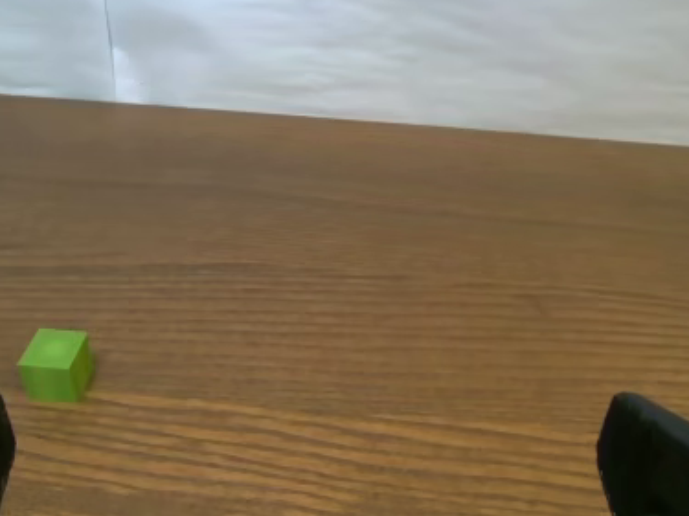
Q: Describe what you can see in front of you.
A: A wood-grain surface fills most of the view, with a small green cube sitting on its left side. A pale, slightly wrinkled sheet-like background runs along the top. Dark gripper fingertips show at the lower left and lower right edges.
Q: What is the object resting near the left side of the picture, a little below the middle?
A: A green cube
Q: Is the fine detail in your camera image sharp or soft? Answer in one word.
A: Soft
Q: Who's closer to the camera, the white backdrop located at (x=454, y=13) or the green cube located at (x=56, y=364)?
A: the green cube
